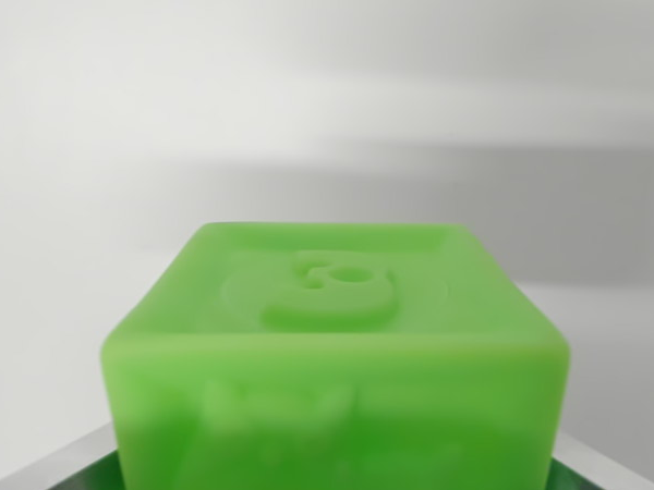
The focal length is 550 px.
the point at (173, 5) depth from viewpoint ... 20.7 centimeters
d(the point at (152, 7), the point at (317, 100)) ... 6.9 centimeters
Distance (the point at (173, 5), the point at (590, 389)) ... 23.6 centimeters
depth of the point at (398, 120) ... 21.6 centimeters
the point at (152, 7)/the point at (82, 337) farther from lens ... the point at (82, 337)
